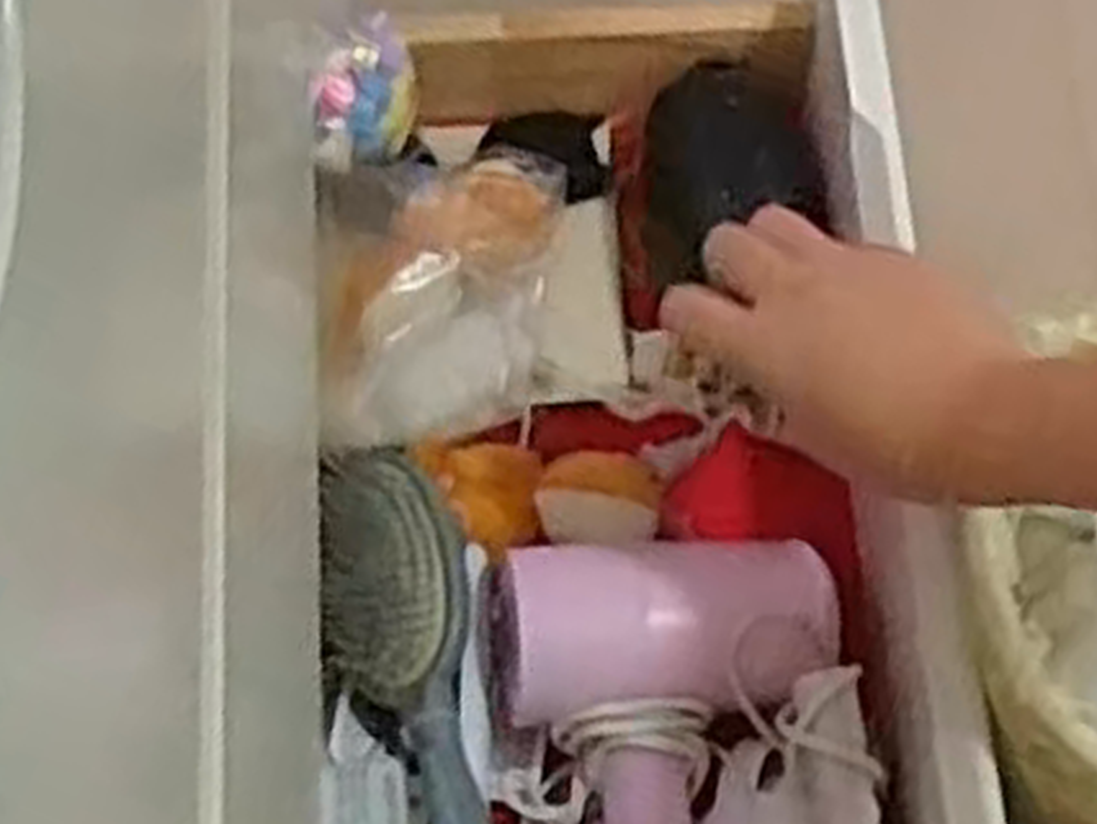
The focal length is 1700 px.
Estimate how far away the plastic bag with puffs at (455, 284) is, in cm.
75.4
